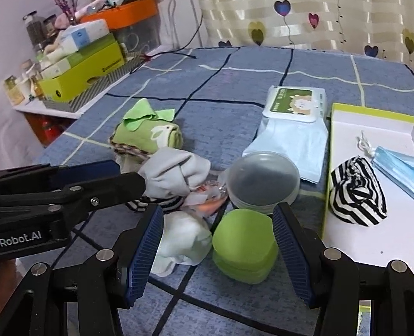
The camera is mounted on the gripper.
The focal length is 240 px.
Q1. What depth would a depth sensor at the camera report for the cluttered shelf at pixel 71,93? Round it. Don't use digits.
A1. Twenty-three inches

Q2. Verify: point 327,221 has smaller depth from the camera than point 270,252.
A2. No

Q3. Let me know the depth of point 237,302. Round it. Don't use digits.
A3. Eight inches

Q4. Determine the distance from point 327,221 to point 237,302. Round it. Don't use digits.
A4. Five inches

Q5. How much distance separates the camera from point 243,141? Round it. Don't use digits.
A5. Thirteen inches

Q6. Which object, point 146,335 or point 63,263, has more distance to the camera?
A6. Point 63,263

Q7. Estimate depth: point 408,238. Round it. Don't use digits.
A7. Seven inches

